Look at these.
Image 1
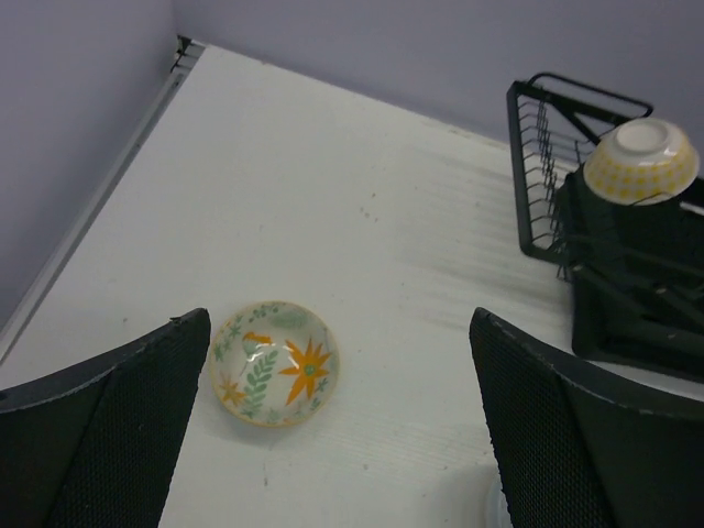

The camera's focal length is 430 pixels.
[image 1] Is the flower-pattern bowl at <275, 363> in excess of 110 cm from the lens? Nope
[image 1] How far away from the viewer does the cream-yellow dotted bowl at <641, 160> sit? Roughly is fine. 49 cm
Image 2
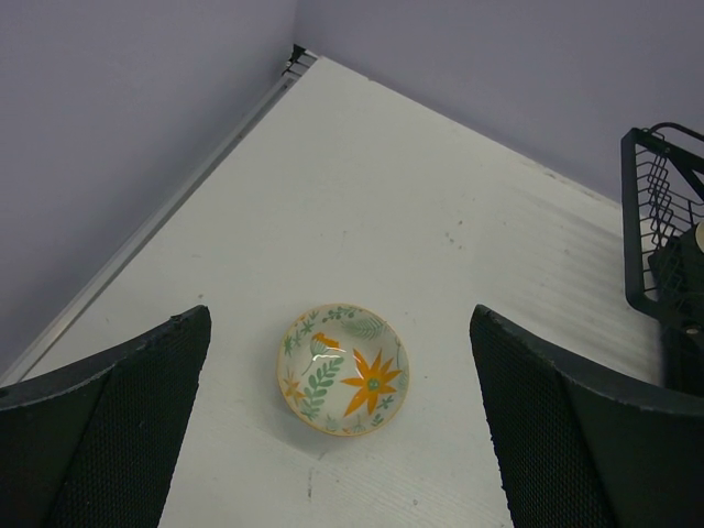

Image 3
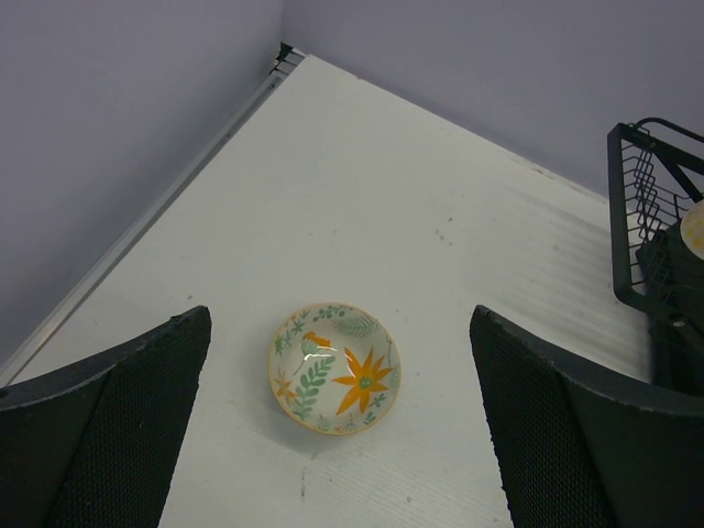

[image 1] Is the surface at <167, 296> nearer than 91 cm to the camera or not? Yep
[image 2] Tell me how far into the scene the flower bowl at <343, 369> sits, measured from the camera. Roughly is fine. 43 cm
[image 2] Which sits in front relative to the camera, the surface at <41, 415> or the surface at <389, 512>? The surface at <41, 415>
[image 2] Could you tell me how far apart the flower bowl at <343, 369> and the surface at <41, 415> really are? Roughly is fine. 36 cm
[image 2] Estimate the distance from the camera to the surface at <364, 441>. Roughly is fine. 40 cm
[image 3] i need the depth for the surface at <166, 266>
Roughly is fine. 45 cm
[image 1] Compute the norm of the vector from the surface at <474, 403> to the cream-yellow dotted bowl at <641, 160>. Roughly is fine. 34 cm
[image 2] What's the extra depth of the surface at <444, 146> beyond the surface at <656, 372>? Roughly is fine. 13 cm
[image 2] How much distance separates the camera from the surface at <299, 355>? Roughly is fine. 41 cm
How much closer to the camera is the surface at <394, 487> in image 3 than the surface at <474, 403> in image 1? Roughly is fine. 10 cm
